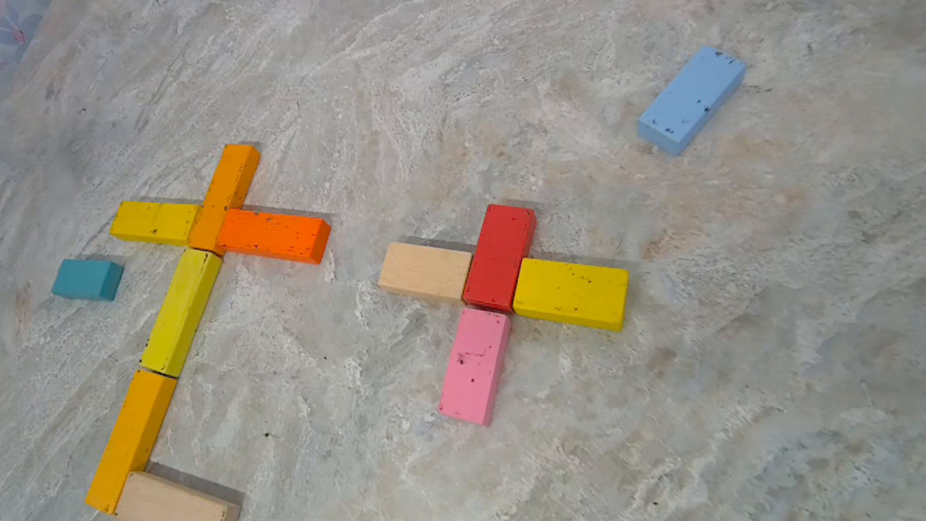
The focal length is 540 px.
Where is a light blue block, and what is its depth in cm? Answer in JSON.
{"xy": [690, 97], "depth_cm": 32.4}
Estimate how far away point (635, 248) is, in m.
0.320
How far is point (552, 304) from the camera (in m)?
0.308
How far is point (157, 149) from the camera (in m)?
0.493
